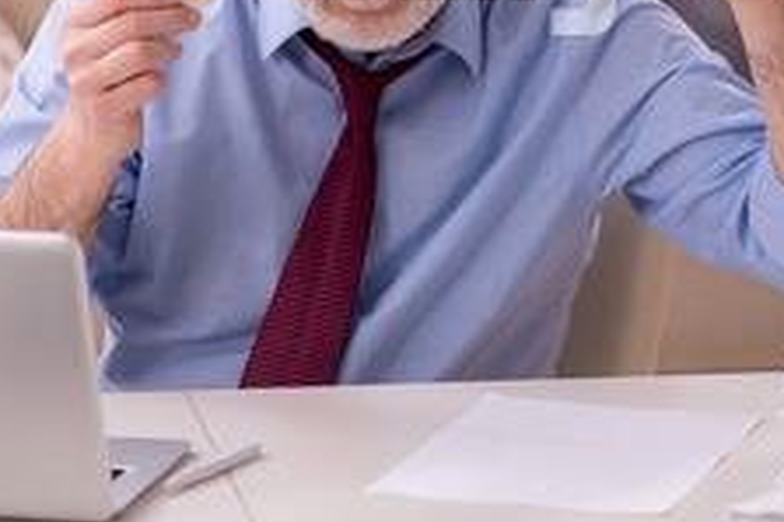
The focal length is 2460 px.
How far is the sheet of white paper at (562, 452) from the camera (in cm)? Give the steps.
Edges: (370, 489), (754, 423)
Physical span across the line of sight ≈ 23.8 cm
Span in pixels = √((754 - 370)² + (489 - 423)²) = 390 px
Distance from the camera = focal length × physical span / span in pixels = 2460 × 23.8 / 390 = 150.1 cm
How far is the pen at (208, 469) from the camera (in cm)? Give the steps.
Edges: (164, 487), (262, 448)
Physical span across the line of sight ≈ 6.3 cm
Span in pixels = √((262 - 164)² + (487 - 448)²) = 105 px
Distance from the camera = focal length × physical span / span in pixels = 2460 × 6.3 / 105 = 147.6 cm
